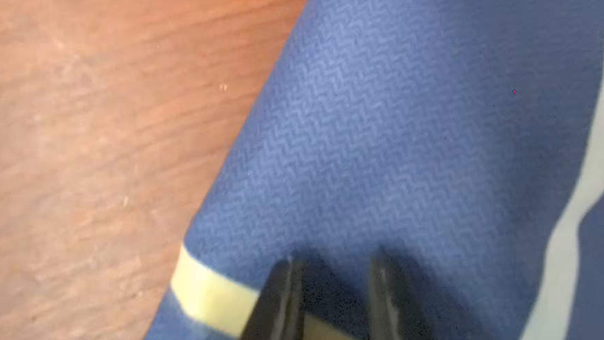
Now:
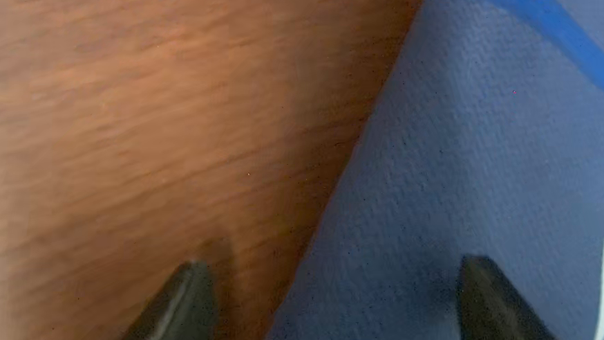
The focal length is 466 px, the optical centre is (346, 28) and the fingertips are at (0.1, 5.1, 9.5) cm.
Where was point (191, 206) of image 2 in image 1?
[194, 52]
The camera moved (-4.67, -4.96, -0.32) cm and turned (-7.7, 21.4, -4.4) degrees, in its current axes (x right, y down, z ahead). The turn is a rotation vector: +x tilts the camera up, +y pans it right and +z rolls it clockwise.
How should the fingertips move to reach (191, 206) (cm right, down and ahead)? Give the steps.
Same point in image 1: (194, 52)
Lens distortion: small
Without the rotation = (194, 52) rotated by (7.7, -21.4, 4.4) degrees = (-38, -36)
Disparity in y = -36 - 206 = -242 px
Pixels from centre = -36 - 28 = -64 px
Depth = (focal length · move down - pixels from centre · move ahead) / disparity = (466 · (-4.96) - (-64) · (-0.32)) / (-242) = (-2311.36 - 20.48) / (-242) = -2331.84 / (-242) = 9.6 cm
Right of the camera ≈ -3.2 cm
Down from the camera ≈ 3.4 cm
From the fingertips = (right, down, depth) - fingertips = (-3.2, 3.4, 9.6) - (0.1, 5.1, 9.5) = (-3.3, -1.7, 0.1) cm
If I closed now, would that point be between the fingertips? maybe
